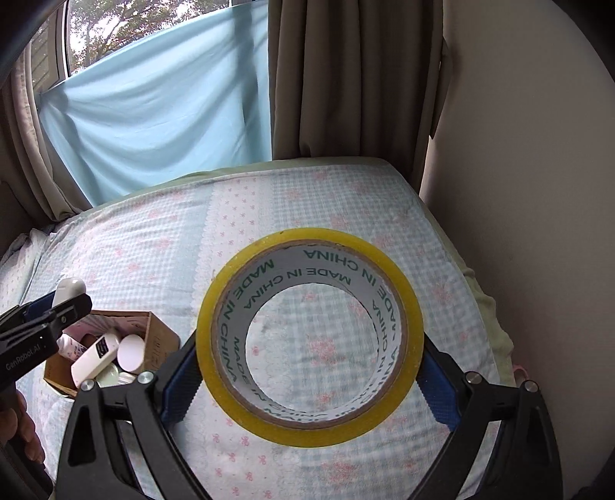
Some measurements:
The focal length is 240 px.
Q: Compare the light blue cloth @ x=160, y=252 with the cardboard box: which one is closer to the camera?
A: cardboard box
